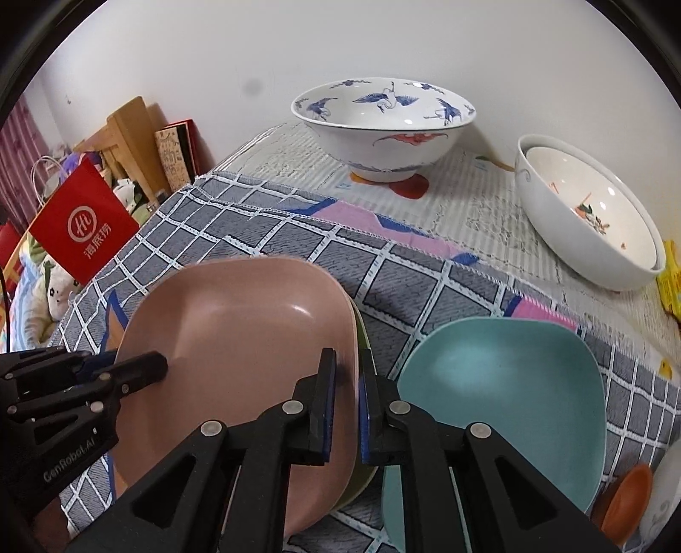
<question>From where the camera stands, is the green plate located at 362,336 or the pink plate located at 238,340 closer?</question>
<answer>The green plate.</answer>
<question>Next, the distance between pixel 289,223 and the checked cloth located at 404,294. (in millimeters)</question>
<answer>106 mm.</answer>
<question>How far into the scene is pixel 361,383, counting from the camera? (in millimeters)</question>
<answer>92 mm.</answer>
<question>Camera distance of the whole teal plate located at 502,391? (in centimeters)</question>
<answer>13 cm.</answer>
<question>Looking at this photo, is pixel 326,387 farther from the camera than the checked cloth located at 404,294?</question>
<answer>No.</answer>
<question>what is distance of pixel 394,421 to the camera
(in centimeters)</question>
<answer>7 cm.</answer>
